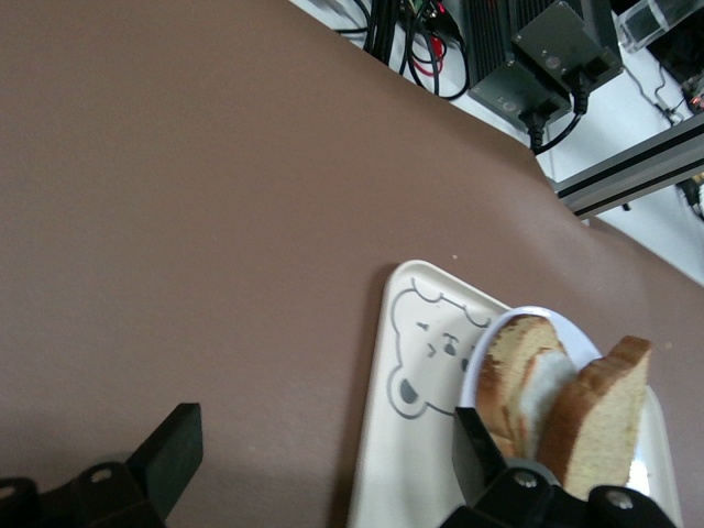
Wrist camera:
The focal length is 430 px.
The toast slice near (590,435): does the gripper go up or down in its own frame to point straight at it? down
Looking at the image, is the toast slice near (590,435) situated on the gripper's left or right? right
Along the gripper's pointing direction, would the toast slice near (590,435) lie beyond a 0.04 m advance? yes
